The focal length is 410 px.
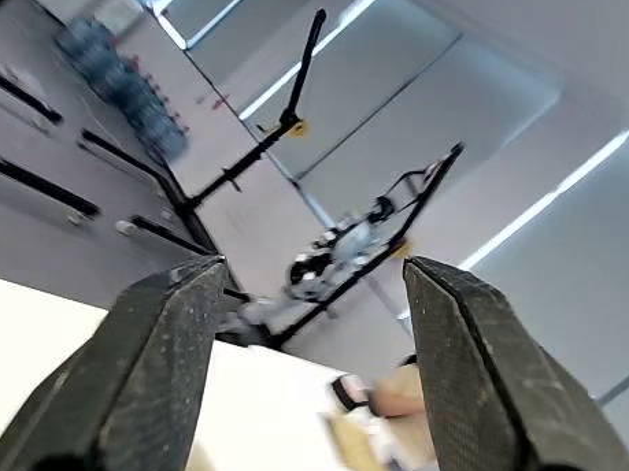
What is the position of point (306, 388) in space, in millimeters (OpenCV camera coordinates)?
(-18, 346, 941)

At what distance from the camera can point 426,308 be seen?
3.39 inches

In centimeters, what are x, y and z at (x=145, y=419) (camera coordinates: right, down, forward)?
(-2.5, 2.7, 6.3)

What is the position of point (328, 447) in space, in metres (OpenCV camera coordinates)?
(0.027, 0.417, 0.821)

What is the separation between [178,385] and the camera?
0.075 m

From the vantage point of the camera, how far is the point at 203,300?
3.46 inches

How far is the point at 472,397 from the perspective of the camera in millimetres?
64

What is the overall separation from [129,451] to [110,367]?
12 mm

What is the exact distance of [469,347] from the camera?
6.5cm

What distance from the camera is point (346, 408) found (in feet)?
3.379

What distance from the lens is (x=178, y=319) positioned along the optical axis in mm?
76

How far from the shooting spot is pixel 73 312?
50.9 cm

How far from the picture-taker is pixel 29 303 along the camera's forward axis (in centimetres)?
46.5
